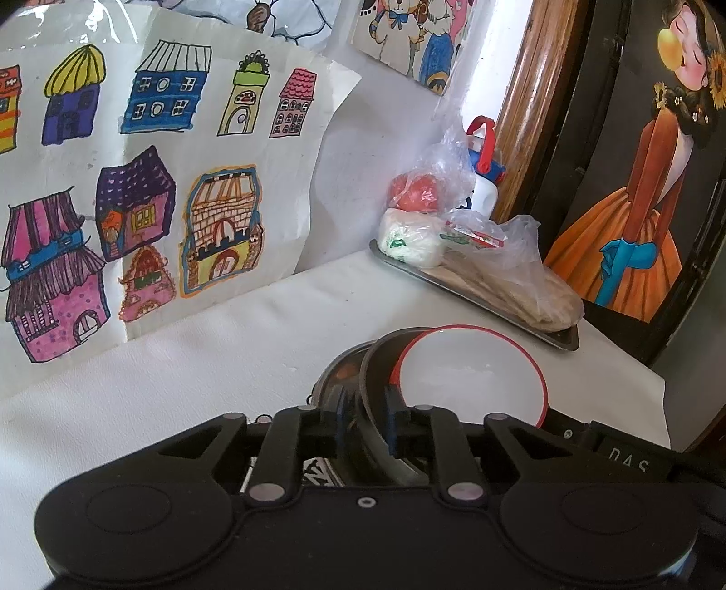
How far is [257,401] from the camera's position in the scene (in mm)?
213

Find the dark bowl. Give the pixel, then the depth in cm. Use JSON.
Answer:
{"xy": [379, 368], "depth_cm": 18.1}

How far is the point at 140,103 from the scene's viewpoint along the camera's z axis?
13.6 centimetres

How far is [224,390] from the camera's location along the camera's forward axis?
0.695 feet

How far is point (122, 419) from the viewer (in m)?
0.163

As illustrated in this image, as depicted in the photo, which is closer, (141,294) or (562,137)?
(141,294)

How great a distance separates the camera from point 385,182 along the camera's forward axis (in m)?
0.430

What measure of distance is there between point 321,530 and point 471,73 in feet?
2.083

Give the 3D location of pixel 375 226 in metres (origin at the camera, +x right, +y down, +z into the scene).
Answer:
(0.013, -0.119, 0.455)

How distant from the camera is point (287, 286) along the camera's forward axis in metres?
0.335

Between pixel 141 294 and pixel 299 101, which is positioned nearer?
pixel 141 294

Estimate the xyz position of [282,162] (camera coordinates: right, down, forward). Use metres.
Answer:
(-0.072, -0.132, 0.270)

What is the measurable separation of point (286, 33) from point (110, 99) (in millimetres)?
141

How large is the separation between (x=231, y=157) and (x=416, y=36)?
0.912 ft

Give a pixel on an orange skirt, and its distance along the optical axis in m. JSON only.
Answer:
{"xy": [656, 289], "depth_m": 0.834}

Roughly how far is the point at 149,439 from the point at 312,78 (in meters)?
0.293

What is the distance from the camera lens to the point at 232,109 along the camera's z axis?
197 mm

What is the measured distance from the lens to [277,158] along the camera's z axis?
0.860 ft

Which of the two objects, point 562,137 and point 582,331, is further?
point 562,137
